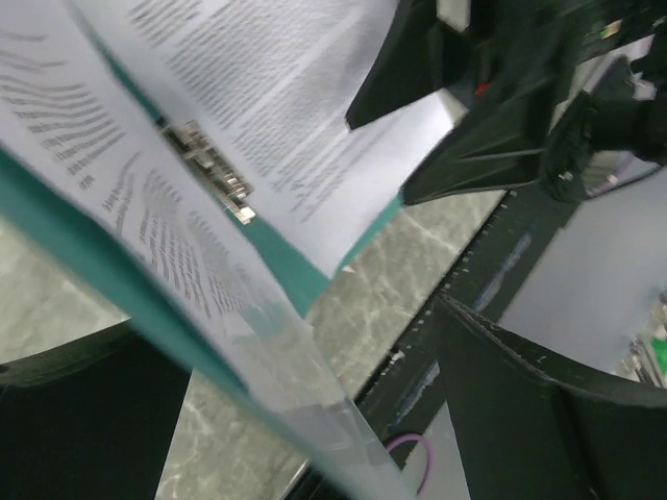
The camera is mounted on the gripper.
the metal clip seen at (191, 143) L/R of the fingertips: left
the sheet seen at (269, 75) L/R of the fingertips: left
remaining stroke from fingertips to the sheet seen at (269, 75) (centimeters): 22
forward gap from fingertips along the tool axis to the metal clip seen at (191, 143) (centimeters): 17
